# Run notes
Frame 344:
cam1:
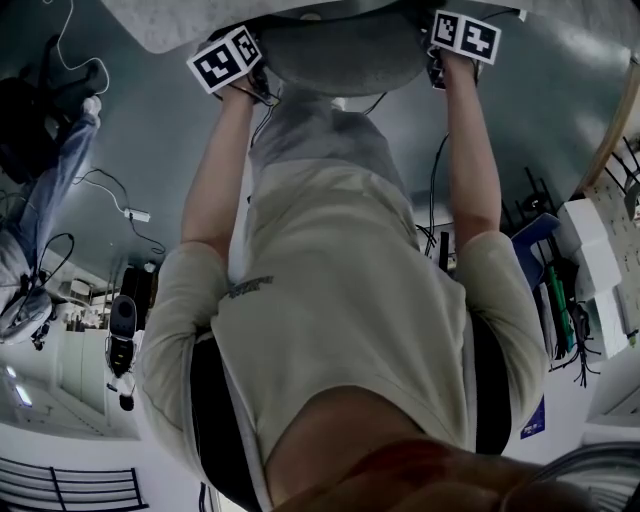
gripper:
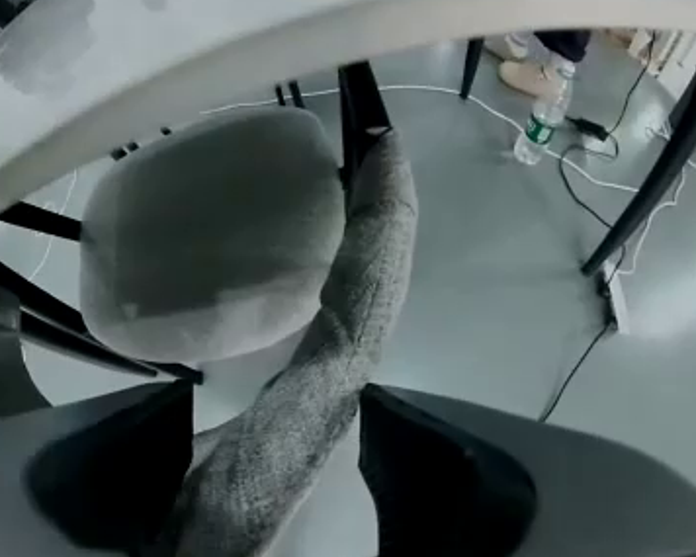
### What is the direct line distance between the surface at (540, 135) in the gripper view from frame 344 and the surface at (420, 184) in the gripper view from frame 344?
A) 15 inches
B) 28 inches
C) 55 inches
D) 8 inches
A

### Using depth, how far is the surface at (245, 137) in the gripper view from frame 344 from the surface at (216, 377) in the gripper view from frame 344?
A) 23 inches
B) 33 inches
A

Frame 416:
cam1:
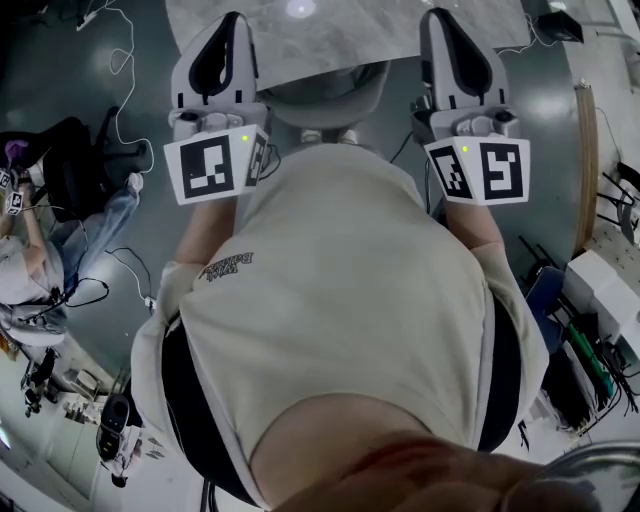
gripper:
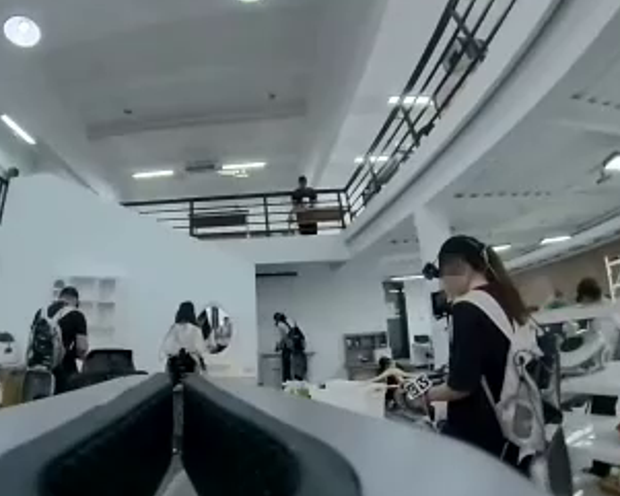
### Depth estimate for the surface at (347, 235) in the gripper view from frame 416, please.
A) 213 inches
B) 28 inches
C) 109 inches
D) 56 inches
A

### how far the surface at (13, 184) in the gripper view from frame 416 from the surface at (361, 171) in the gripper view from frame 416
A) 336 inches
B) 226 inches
B

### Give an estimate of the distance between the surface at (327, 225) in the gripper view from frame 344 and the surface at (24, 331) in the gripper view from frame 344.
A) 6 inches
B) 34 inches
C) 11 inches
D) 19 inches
D

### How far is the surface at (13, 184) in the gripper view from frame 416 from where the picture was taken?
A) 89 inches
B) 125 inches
B

